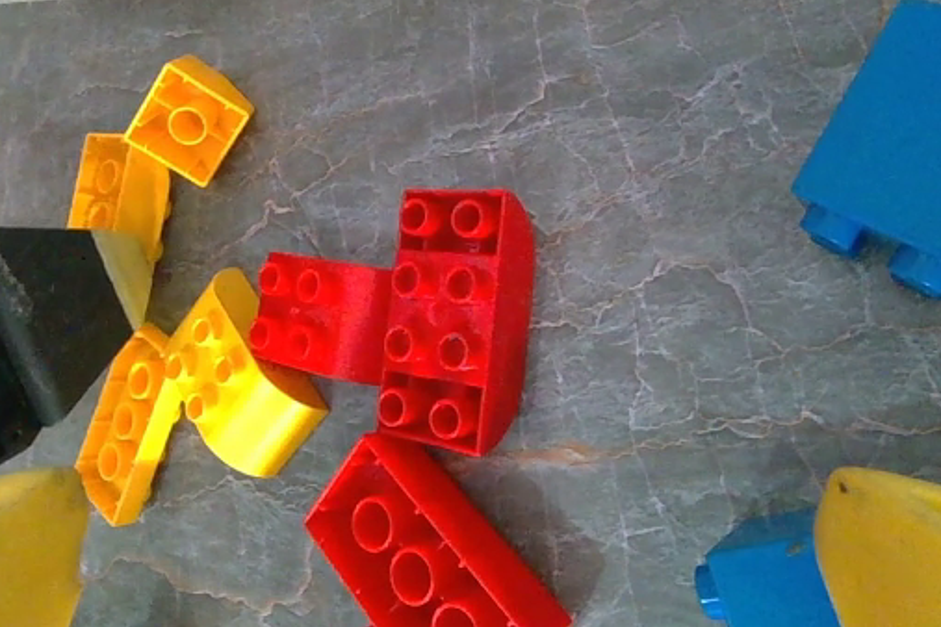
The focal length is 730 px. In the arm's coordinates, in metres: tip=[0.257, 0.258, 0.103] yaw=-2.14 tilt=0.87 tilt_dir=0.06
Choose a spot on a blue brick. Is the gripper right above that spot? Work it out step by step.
Blue brick: at (923, 162)
Where the gripper would land: (673, 452)
Error right in the image ≈ 0.055 m
Error up in the image ≈ 0.052 m
Image right, in the arm's axes = (cos(yaw), sin(yaw)) = (cos(-2.14), sin(-2.14)) = (-0.539, -0.842)
Image up, in the arm's axes = (-sin(yaw), cos(yaw)) = (0.842, -0.539)
Move = error right × image right + error up × image up = 0.055 × (-0.539, -0.842) + 0.052 × (0.842, -0.539) = (0.014, -0.074) m
Target = tip + move = (0.257, 0.258) + (0.014, -0.074) = (0.271, 0.184) m
Length of the move = √(0.014² + (-0.074)²) = 0.075 m
Lined up (within 0.02 m)? 0.075 ≥ 0.02, so no
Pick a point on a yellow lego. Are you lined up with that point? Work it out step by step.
Yellow lego: at (193, 115)
Where the gripper would land: (673, 452)
Error right in the image ≈ -0.154 m
Error up in the image ≈ 0.107 m
Image right, in the arm's axes = (cos(yaw), sin(yaw)) = (cos(-2.14), sin(-2.14)) = (-0.539, -0.842)
Image up, in the arm's axes = (-sin(yaw), cos(yaw)) = (0.842, -0.539)
Move = error right × image right + error up × image up = -0.154 × (-0.539, -0.842) + 0.107 × (0.842, -0.539) = (0.173, 0.072) m
Target = tip + move = (0.257, 0.258) + (0.173, 0.072) = (0.430, 0.330) m
Length of the move = √(0.173² + 0.072²) = 0.187 m
Lined up (within 0.02 m)? 0.187 ≥ 0.02, so no
